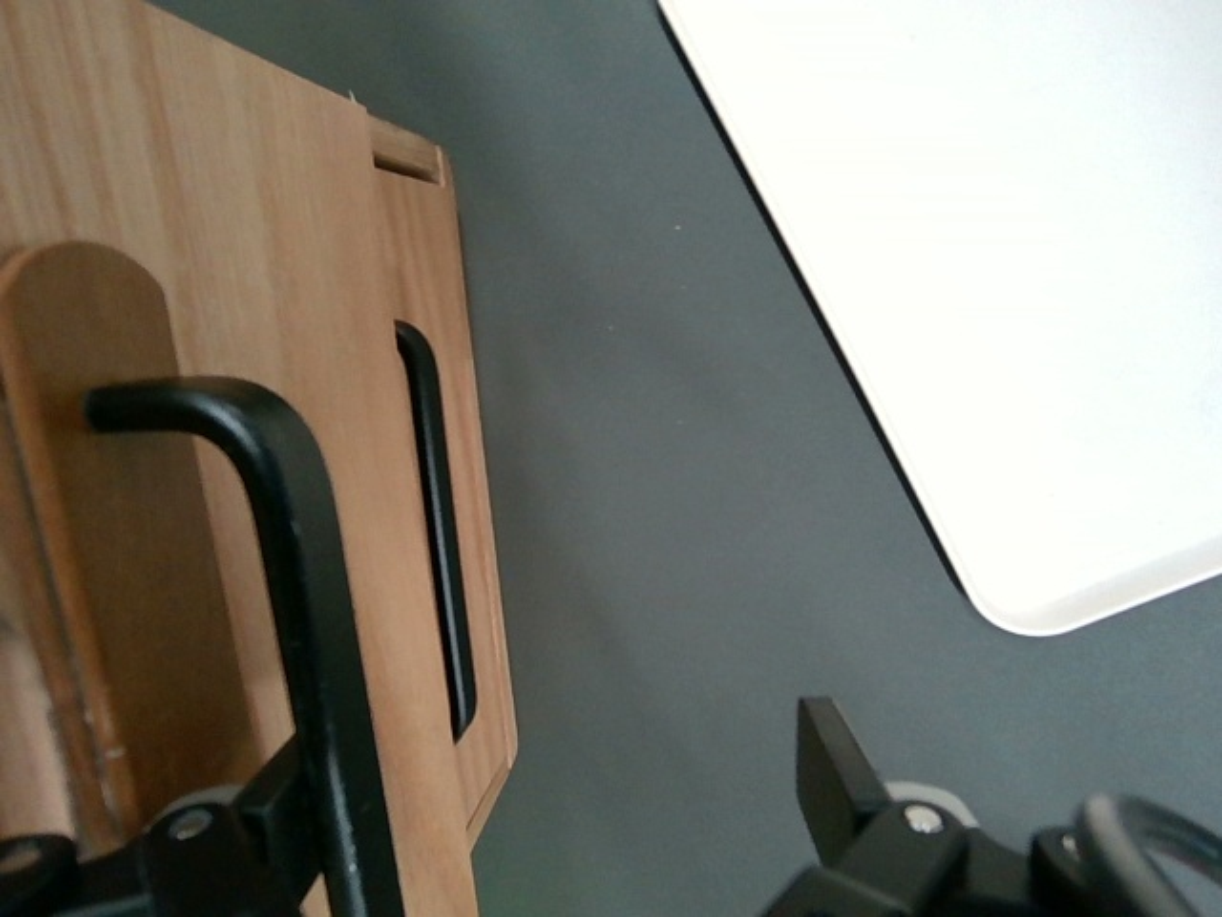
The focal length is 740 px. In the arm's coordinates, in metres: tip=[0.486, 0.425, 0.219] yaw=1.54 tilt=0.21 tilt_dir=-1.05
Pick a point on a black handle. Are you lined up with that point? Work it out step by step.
Black handle: pixel (413, 344)
Where the gripper would land: (683, 454)
Error right in the picture ≈ -0.080 m
Error up in the picture ≈ 0.069 m
Picture right, in the arm's axes = (cos(yaw), sin(yaw)) = (cos(1.54), sin(1.54)) = (0.031, 1.000)
Picture up, in the arm's axes = (-sin(yaw), cos(yaw)) = (-1.000, 0.031)
Move = error right × picture right + error up × picture up = -0.080 × (0.031, 1.000) + 0.069 × (-1.000, 0.031) = (-0.071, -0.078) m
Target = tip + move = (0.486, 0.425) + (-0.071, -0.078) = (0.415, 0.347) m
Distance to move = √((-0.071)² + (-0.078)²) = 0.105 m
Lined up (within 0.02 m)? 0.105 ≥ 0.02, so no
